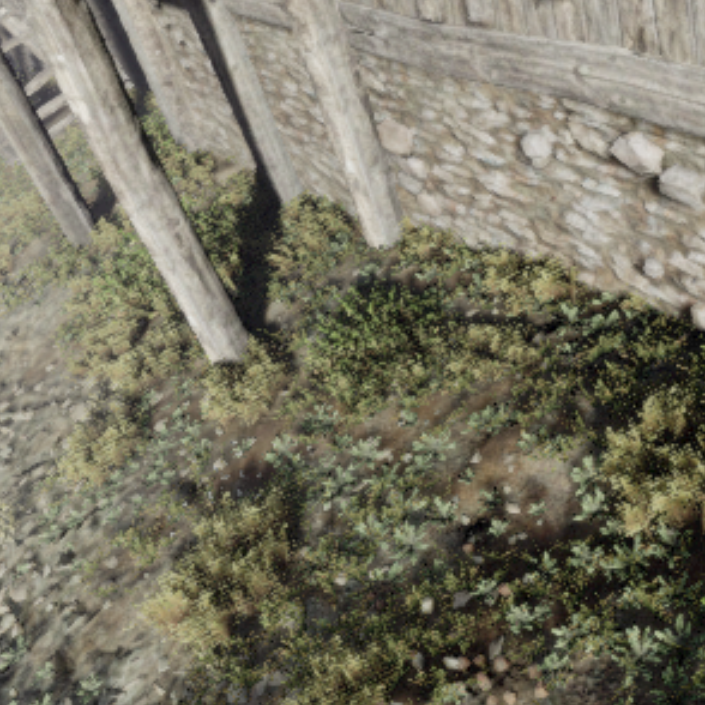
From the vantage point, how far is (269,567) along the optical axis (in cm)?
541

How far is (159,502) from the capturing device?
679 centimetres

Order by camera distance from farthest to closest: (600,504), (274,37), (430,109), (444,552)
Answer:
(274,37), (430,109), (444,552), (600,504)

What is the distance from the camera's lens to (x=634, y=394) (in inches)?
184

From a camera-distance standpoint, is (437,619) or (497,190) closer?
(437,619)

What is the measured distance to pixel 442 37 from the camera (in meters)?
5.32

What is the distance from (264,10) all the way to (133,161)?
7.59 feet

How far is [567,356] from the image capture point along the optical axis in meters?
5.51

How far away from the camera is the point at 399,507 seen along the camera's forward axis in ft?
17.6

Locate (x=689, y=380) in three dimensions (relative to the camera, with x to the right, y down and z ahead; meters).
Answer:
(2.21, 0.17, 4.85)

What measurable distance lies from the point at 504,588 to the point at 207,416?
358 cm

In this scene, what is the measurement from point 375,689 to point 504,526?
1.14 metres

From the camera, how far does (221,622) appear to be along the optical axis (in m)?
5.24

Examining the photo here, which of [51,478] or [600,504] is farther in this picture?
[51,478]

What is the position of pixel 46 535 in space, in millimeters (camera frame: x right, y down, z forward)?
(-2604, 1535, 7219)

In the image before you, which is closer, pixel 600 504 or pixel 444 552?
pixel 600 504

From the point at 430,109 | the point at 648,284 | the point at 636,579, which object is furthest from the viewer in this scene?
the point at 430,109

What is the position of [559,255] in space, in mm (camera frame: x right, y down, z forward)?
(1699, -803, 6018)

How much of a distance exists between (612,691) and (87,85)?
5.06 meters

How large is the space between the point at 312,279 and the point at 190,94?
4.23m

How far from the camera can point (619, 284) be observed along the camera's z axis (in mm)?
5608

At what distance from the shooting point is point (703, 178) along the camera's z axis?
4.28m

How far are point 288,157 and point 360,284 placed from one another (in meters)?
2.43
